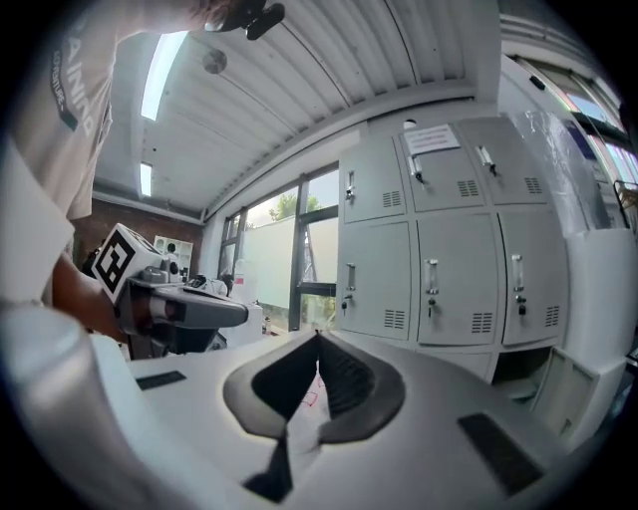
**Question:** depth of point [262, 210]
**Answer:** 250 cm

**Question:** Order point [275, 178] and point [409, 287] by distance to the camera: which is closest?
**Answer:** point [409, 287]

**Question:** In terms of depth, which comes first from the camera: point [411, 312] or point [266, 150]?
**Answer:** point [411, 312]

